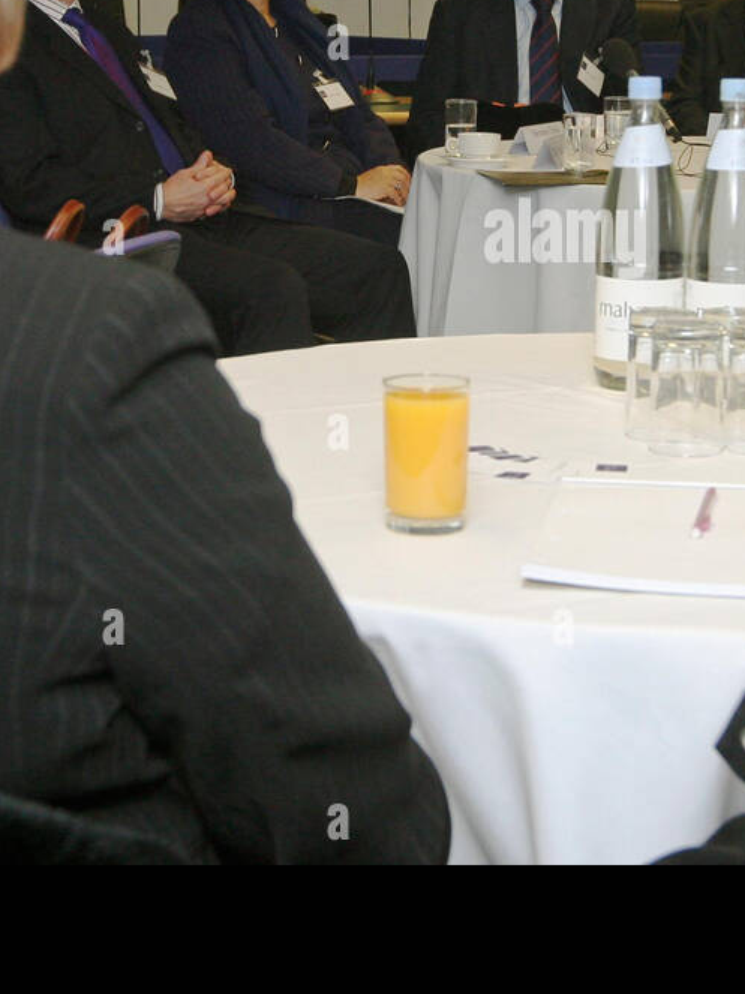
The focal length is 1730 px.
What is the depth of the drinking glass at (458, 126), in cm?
450.0
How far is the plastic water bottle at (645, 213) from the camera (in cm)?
198.1
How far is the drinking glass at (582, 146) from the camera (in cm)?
445.7
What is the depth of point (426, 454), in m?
1.459
